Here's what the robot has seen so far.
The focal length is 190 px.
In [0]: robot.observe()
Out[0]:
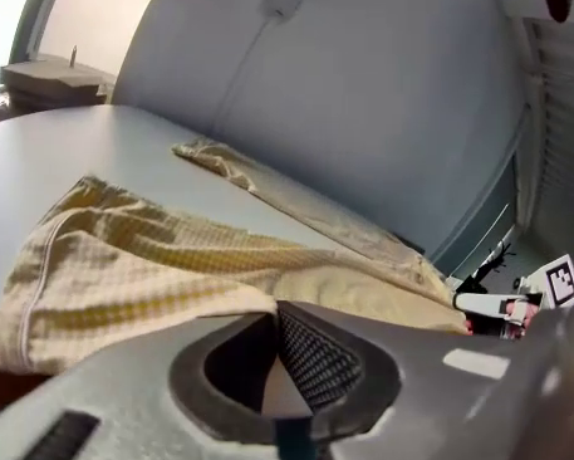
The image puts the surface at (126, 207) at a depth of 14.3 centimetres.
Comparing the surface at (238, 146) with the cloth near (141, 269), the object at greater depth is the surface at (238, 146).
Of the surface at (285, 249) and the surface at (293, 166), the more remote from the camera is the surface at (293, 166).
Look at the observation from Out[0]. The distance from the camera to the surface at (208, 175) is 31.6 centimetres.
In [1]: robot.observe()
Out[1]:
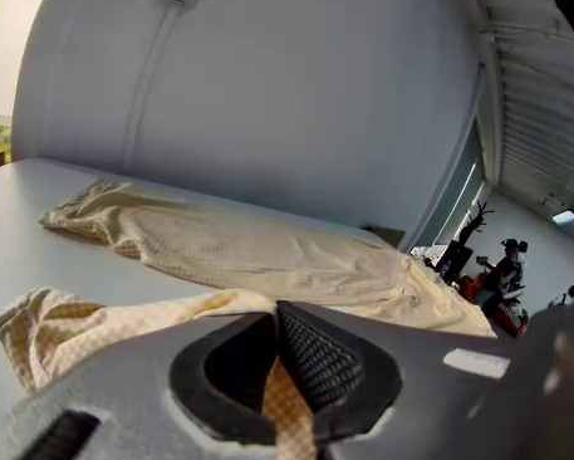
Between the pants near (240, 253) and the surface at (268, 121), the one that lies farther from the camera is the surface at (268, 121).
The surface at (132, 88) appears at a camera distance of 29.6 centimetres.
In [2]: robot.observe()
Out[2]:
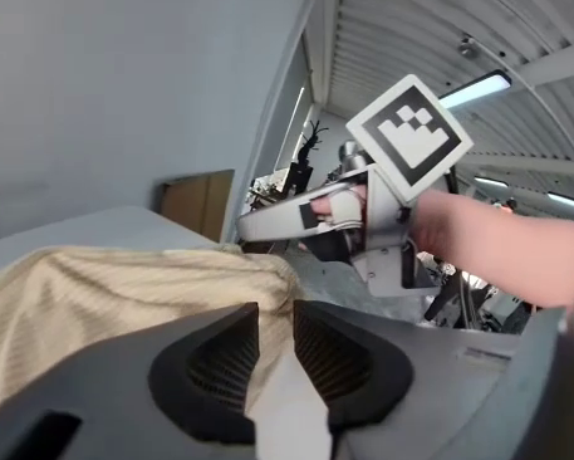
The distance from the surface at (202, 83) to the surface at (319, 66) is 284.5 centimetres.
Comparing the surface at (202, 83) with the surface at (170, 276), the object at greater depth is the surface at (202, 83).
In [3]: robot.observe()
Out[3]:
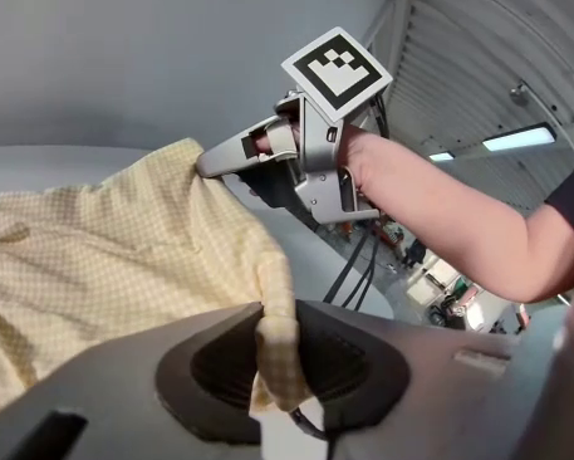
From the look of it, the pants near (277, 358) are 10.0 centimetres from the camera.
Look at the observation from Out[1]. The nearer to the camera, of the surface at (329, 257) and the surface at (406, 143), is the surface at (329, 257).
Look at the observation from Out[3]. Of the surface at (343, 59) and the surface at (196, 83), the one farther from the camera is the surface at (196, 83).
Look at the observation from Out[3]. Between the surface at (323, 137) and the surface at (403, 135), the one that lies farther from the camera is the surface at (403, 135).
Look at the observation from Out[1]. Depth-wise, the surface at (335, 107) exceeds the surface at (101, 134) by 26.3 centimetres.
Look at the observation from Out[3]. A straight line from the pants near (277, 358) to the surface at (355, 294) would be 24.0 centimetres long.
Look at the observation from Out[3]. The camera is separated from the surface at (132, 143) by 39.7 centimetres.
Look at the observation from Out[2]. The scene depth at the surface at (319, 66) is 234.0 centimetres.
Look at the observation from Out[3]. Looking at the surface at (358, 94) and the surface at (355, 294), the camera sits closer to the surface at (358, 94).
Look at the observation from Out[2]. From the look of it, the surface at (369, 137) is 11.1 centimetres from the camera.
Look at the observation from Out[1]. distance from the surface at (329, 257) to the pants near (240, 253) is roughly 19.8 centimetres
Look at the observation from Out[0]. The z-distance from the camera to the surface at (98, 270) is 10.9 centimetres.
